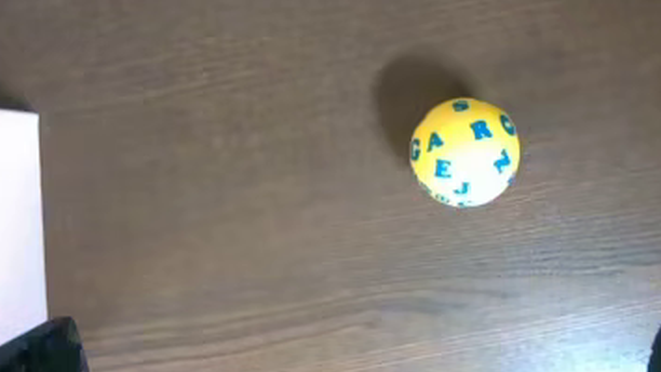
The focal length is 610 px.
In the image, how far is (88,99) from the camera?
409 mm

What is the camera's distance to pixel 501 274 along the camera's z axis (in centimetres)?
40.4

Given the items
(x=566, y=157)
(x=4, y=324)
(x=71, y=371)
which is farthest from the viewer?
(x=566, y=157)

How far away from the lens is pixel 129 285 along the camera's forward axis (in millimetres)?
415

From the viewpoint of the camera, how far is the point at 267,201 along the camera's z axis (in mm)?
408

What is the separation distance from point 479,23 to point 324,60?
108mm

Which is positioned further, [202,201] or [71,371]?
[202,201]

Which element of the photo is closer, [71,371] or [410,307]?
[71,371]

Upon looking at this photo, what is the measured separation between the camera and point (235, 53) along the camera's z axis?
40.4 cm

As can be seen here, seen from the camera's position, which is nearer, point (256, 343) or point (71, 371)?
point (71, 371)

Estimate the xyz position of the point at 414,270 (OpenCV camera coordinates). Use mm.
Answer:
(57, 56, 406)

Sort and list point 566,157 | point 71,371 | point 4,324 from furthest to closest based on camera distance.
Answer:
point 566,157 → point 4,324 → point 71,371

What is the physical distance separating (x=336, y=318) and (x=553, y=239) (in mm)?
155

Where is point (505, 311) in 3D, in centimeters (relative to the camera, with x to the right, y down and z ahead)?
(11.8, 8.4, 40.5)

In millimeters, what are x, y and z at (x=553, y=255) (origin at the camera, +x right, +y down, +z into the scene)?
(151, 47, 402)

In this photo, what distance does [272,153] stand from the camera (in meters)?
0.406

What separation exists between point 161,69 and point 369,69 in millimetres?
139

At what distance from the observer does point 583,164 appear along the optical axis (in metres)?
0.398

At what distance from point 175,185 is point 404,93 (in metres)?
0.164

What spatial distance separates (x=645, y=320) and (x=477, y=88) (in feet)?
0.638

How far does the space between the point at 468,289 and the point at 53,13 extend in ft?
1.092

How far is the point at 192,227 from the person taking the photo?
411mm

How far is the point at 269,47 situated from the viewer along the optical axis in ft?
1.321
